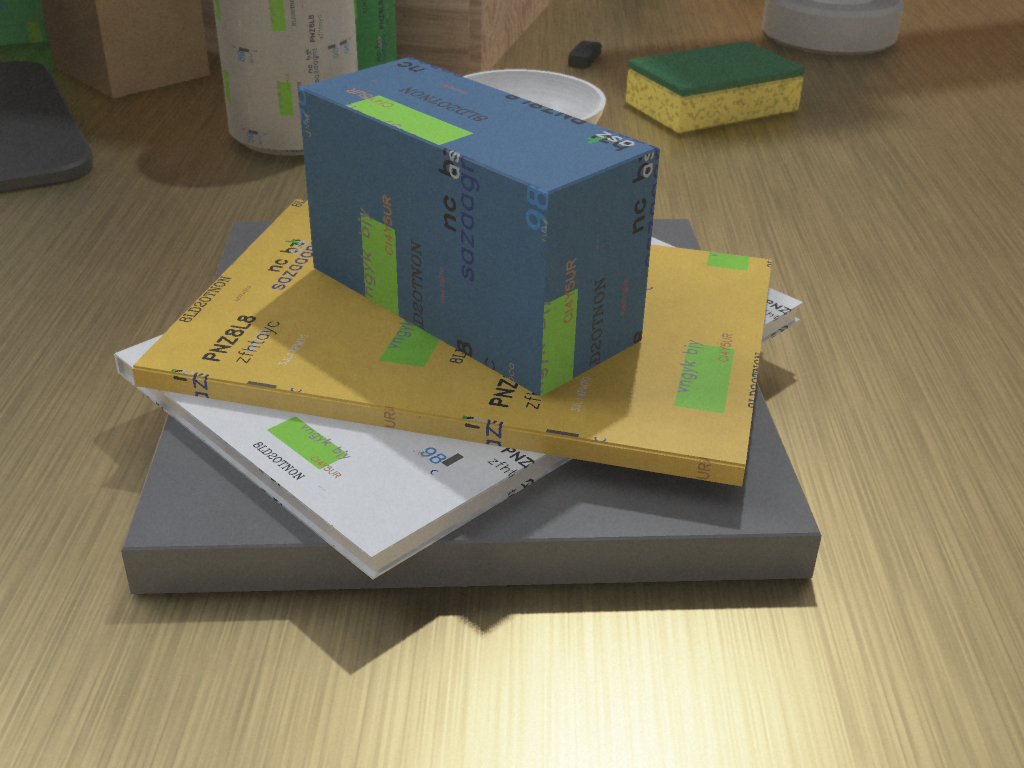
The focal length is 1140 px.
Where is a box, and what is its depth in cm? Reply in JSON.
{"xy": [481, 217], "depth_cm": 41.5}
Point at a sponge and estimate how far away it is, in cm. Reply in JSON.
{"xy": [713, 86], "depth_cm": 76.1}
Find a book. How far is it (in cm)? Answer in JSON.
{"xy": [437, 389], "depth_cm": 43.5}
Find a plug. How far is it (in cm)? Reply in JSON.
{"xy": [585, 53], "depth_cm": 88.0}
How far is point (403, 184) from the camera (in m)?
0.44
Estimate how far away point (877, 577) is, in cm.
41.2
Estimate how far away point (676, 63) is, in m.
0.79
